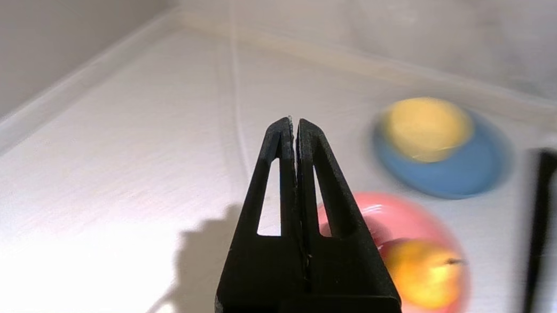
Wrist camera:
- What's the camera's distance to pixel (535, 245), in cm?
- about 45.9 centimetres
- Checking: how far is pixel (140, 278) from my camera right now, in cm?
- about 44.6 centimetres
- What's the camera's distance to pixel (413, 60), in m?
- about 0.660 metres
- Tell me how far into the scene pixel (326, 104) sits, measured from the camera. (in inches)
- about 25.3 inches
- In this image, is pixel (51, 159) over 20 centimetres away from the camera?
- yes
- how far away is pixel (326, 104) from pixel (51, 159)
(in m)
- about 0.494 metres
